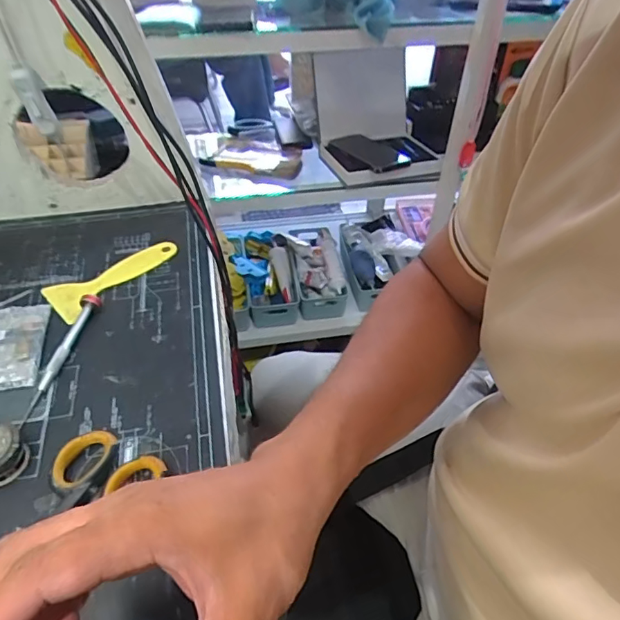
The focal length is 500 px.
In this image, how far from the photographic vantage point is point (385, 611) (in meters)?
0.537

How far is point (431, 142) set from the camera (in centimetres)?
104.2

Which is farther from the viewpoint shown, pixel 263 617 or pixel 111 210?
pixel 111 210

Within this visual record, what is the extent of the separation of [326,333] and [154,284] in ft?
2.143

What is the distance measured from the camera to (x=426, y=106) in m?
1.026

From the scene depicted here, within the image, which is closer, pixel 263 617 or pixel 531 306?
pixel 263 617

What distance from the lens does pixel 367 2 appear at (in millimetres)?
715

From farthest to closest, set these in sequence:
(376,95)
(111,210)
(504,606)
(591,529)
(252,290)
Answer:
(252,290)
(376,95)
(111,210)
(504,606)
(591,529)

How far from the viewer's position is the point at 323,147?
973 millimetres

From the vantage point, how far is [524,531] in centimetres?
26.7

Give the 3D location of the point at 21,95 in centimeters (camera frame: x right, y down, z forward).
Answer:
(-24.2, -18.1, 42.2)

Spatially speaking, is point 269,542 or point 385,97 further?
point 385,97

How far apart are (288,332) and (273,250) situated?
7.01 inches

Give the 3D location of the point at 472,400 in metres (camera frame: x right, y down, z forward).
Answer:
(0.165, 0.092, 0.511)

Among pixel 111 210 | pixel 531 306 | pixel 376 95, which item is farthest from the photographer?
pixel 376 95

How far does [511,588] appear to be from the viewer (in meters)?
0.280

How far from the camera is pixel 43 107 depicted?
0.432 metres

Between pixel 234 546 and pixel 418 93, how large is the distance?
106.0 centimetres

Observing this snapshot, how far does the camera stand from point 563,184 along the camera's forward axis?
0.794 feet

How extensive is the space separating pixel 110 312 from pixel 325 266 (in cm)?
67.7

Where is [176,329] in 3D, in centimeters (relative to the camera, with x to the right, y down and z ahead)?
(-11.3, 1.6, 42.7)

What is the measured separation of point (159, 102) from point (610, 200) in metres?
0.390
